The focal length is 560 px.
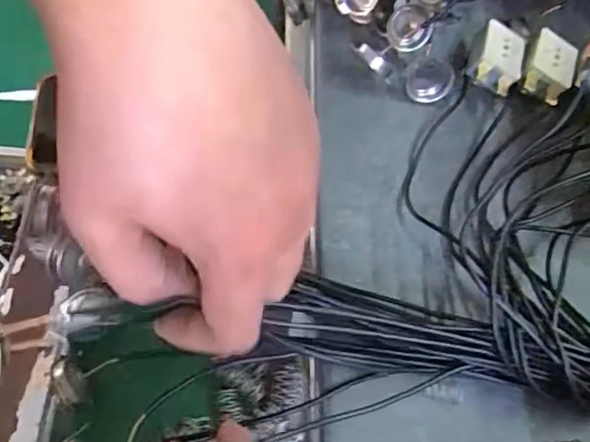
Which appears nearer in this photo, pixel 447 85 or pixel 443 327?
pixel 443 327

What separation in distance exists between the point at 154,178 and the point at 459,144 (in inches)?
9.15

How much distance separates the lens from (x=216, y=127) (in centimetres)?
15.5

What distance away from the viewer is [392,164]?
0.33 metres

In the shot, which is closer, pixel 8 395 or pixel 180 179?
pixel 180 179

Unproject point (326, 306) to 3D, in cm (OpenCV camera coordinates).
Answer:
(1.5, 4.1, 26.9)

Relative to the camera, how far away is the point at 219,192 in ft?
0.52

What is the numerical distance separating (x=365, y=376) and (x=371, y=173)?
0.12 m

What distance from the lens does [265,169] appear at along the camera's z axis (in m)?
0.16

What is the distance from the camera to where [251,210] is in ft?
0.54

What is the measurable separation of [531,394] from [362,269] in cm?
9.9

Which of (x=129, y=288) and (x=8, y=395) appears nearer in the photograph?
(x=129, y=288)

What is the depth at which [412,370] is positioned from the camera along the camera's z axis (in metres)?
0.26

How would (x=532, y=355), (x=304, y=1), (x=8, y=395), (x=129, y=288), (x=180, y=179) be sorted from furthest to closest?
(x=304, y=1)
(x=8, y=395)
(x=532, y=355)
(x=129, y=288)
(x=180, y=179)

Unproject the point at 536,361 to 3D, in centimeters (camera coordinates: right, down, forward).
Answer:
(10.7, 6.3, 25.1)

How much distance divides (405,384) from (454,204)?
0.359 ft

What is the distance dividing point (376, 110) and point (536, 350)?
0.553ft

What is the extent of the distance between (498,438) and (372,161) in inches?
6.17

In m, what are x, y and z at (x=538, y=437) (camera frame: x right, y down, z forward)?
(0.112, 0.100, 0.259)

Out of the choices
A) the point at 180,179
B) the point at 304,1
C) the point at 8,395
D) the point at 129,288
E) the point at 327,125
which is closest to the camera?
the point at 180,179

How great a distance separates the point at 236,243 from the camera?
0.17 meters

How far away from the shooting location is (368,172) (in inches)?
12.59

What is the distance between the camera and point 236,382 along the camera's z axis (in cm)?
28.1
